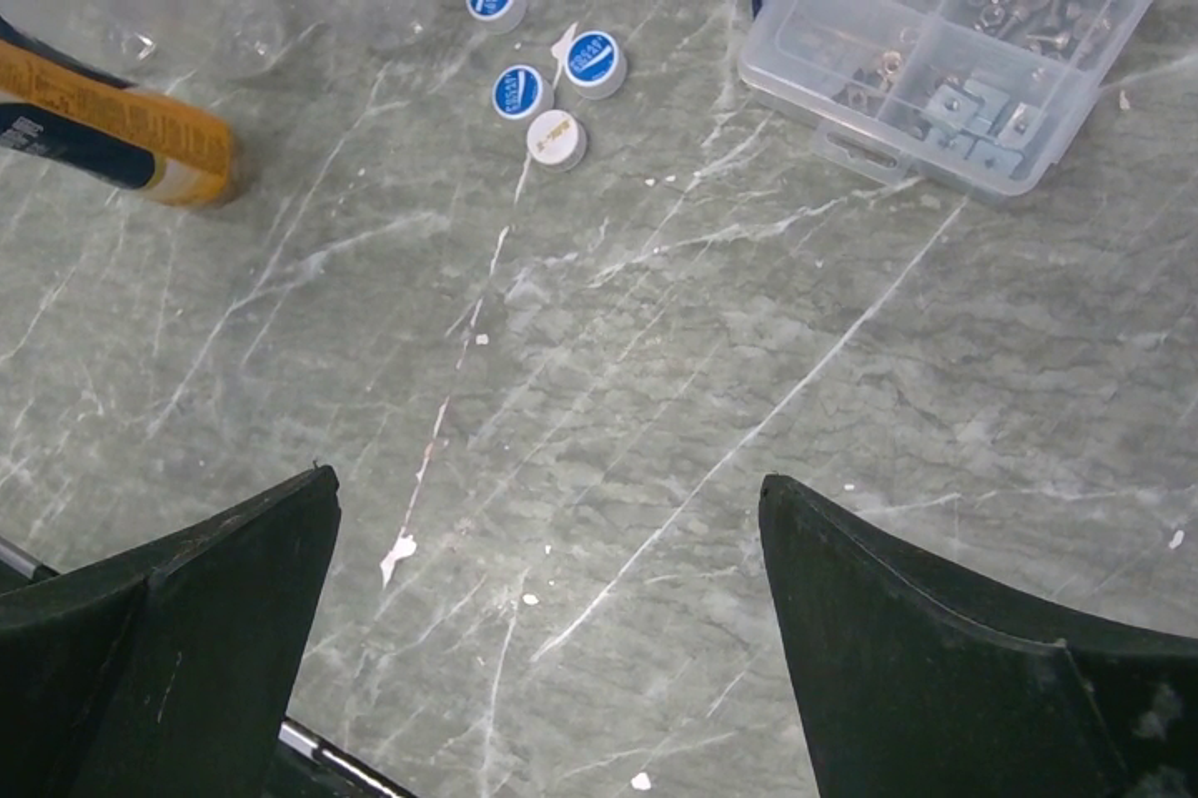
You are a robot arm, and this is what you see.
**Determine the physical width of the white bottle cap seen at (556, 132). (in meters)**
I'd say 0.031 m.

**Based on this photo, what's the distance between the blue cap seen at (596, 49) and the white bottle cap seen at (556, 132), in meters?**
~0.045 m

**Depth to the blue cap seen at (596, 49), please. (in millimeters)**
I'd estimate 367 mm.

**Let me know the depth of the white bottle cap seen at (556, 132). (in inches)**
Somewhere near 14.8 in.

